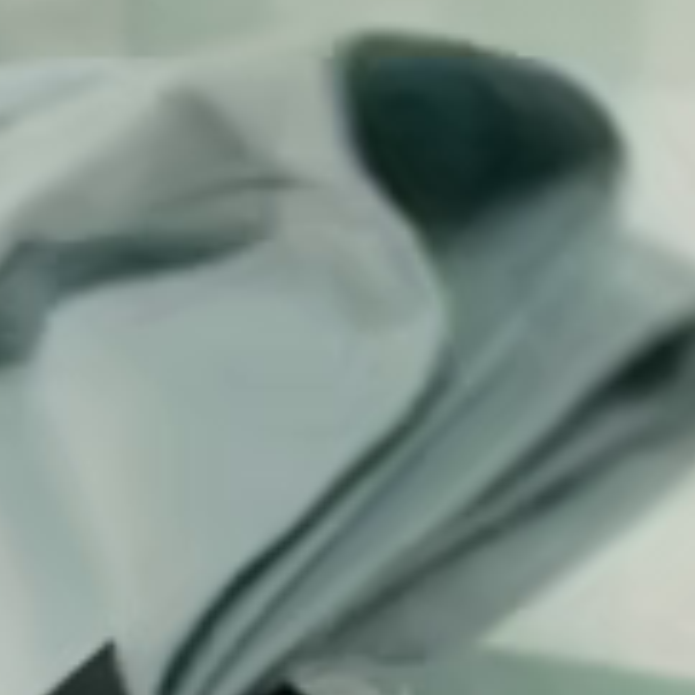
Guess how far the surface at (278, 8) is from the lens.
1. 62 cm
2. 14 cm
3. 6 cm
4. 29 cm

4

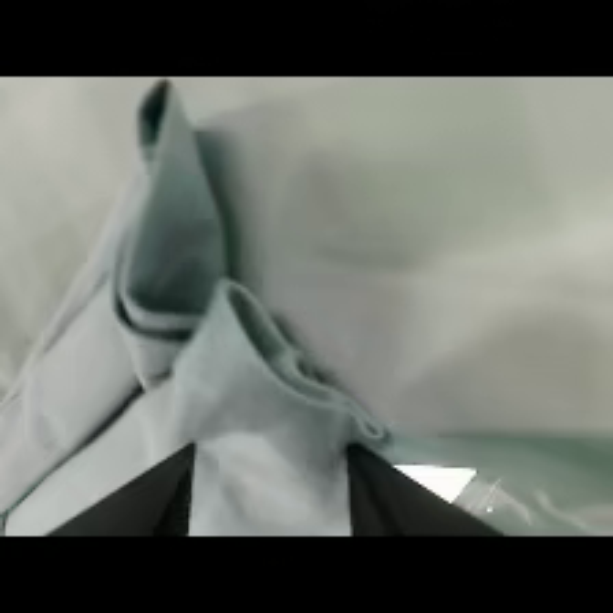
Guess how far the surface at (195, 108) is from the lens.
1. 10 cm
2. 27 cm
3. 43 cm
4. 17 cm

4

